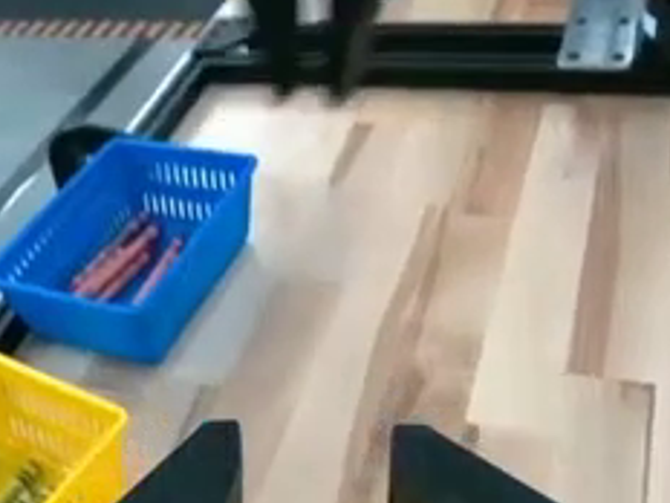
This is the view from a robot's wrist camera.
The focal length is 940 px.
**How much distance separates the camera from pixel column 163, row 310? [cm]**
51.9

**Can you tell if pixel column 327, row 244 is more than 100 centimeters away from the camera?**
no

**Which sits closer to the camera, pixel column 593, row 125 or pixel column 108, row 380, in this frame?**
pixel column 108, row 380

